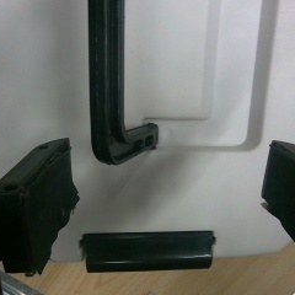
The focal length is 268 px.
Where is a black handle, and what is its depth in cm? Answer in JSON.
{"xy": [111, 92], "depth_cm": 8.5}
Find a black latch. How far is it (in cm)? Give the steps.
Location: (148, 251)
Opposite edges: (83, 252), (211, 250)
Apparent size = √((211 − 83)² + (252 − 250)²) = 128 px
Actual size ≈ 6.8 cm
Distance = focal length × actual size / apparent size = 268 × 6.8 / 128 = 14.2 cm
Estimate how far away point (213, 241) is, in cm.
14.4
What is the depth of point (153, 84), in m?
0.125
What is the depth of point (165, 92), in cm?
12.7
